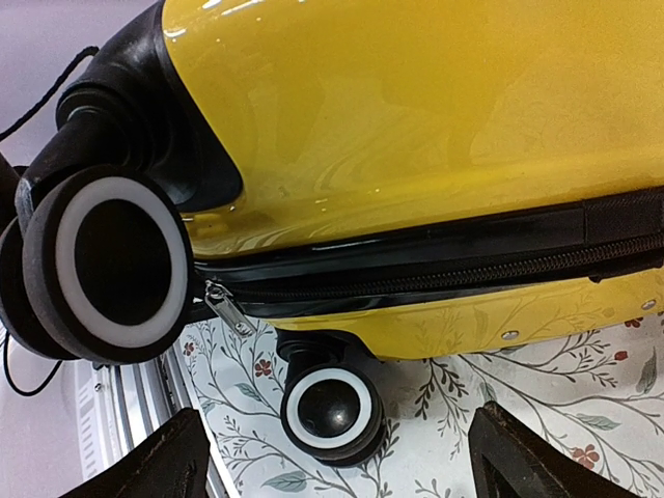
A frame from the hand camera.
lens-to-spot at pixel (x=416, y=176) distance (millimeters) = 96
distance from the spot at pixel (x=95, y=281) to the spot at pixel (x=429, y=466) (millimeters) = 194
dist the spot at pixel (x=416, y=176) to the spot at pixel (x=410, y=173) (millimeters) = 2
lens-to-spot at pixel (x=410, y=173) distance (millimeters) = 96
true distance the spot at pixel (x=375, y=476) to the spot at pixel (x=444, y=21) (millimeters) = 221
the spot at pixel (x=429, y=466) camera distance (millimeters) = 174
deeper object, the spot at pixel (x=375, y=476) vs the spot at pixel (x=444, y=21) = spot at pixel (x=375, y=476)
